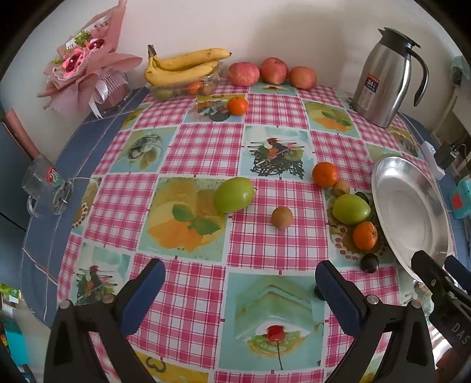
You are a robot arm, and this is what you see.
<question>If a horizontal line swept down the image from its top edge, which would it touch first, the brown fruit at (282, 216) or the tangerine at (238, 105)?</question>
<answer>the tangerine</answer>
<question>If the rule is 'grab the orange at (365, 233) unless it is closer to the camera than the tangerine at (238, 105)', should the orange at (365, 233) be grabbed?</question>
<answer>no</answer>
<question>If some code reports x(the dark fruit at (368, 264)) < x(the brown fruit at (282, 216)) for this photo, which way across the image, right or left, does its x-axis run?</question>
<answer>left</answer>
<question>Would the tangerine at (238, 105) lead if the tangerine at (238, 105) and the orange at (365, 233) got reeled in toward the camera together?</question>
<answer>no</answer>
